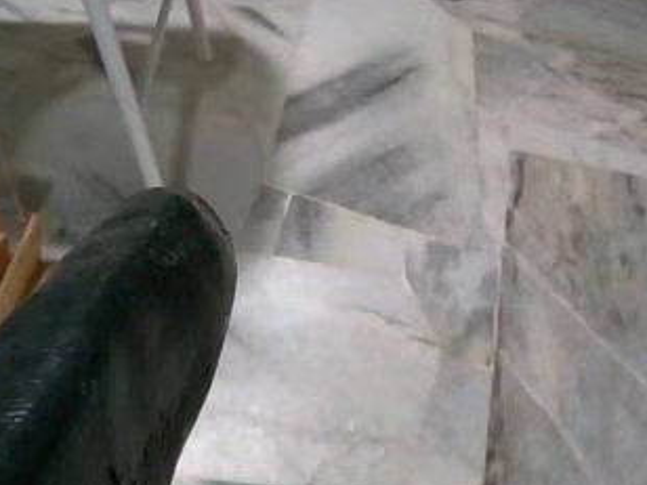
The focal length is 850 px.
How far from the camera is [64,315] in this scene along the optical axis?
2.81 inches

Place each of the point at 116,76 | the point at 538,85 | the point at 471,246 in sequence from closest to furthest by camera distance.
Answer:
the point at 116,76 → the point at 471,246 → the point at 538,85

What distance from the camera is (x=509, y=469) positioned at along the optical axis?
36.59 inches

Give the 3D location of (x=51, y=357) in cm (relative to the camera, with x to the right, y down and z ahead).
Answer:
(-2.0, 0.9, 6.6)

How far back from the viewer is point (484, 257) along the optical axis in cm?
114.1

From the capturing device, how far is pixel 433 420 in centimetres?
95.5

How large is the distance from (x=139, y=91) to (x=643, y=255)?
770mm

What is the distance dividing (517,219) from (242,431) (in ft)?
1.698

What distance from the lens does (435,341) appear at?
1.032 meters

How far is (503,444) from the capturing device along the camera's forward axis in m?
0.948

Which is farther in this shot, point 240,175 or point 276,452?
point 240,175

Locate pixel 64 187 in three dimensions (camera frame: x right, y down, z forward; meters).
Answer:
(-0.322, -0.070, 1.104)

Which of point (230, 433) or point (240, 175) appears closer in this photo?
point (230, 433)

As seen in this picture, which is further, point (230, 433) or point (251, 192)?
point (251, 192)

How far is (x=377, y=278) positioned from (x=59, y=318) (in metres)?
1.019

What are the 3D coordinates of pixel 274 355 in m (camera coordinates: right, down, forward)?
(-0.054, 0.128, 0.982)

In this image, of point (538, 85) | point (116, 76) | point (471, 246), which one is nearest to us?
point (116, 76)

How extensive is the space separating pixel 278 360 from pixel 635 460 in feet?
1.412

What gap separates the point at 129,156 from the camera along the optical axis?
1.164 m

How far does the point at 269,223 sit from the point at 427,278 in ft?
0.713

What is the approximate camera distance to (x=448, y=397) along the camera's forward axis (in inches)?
38.55

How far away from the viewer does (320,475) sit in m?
0.894

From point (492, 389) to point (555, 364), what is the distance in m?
0.100
